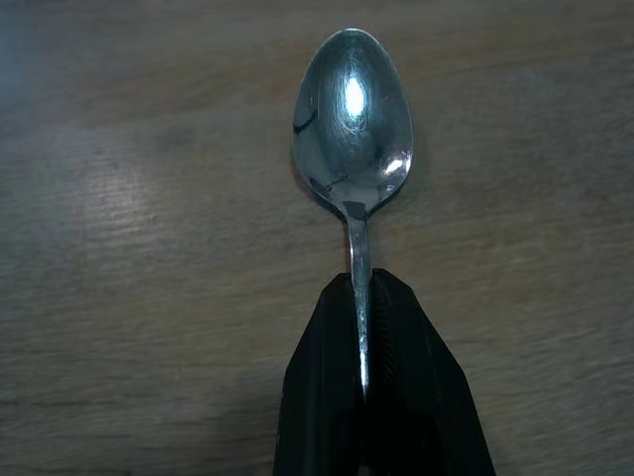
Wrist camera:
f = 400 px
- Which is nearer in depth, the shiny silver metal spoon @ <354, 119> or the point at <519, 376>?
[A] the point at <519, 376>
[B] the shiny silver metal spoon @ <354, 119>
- A
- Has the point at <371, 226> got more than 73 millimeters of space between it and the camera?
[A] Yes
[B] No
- A
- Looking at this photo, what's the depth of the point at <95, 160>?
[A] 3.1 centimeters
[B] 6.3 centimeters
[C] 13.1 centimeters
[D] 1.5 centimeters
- C
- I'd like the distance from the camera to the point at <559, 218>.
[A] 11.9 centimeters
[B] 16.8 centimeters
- A
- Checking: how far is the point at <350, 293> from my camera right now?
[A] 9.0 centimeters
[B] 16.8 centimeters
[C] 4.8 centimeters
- A
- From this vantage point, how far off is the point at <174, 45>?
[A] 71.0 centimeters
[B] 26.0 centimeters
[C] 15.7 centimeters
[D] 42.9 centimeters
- C
